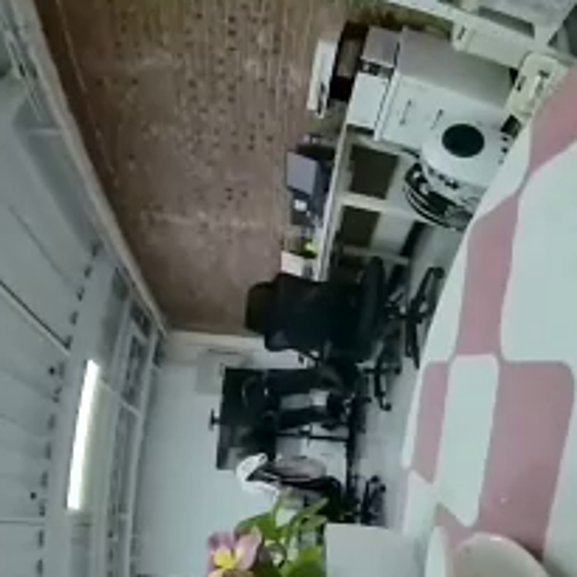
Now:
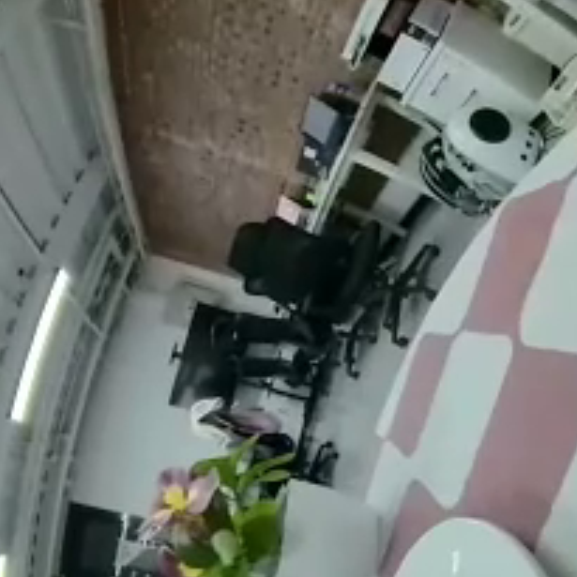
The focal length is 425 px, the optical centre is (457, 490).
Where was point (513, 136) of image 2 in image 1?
[488, 145]
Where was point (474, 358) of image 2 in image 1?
[468, 380]
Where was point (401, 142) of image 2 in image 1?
[383, 175]
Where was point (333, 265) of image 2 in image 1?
[345, 307]
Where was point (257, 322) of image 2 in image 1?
[284, 375]
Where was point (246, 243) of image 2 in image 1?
[258, 303]
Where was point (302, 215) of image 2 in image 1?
[306, 265]
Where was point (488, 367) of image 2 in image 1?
[481, 387]
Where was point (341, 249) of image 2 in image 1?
[350, 289]
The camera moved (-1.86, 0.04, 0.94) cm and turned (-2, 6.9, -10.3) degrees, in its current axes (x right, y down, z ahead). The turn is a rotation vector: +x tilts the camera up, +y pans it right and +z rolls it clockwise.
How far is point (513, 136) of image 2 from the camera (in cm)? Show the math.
Match in image 1: (488, 145)
Lens distortion: too large to triangulate
Depth ≈ 143.0 cm
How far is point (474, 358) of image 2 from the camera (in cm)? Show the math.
Match in image 1: (468, 380)
Lens distortion: small
Corrected for the turn = (468, 380) rotated by (2, -6.9, 10.3) degrees = (438, 363)
Shift in x = 438 - 474 = -36 px
Pixels from centre = 438 - 457 = -19 px
Depth = (focal length × move right - pixels from centre × move ahead) / shift = (425 × (-1.86) - (-19) × 0.94) / (-36) = (-790.5 - (-17.86)) / (-36) = -772.64 / (-36) = 21.5 cm
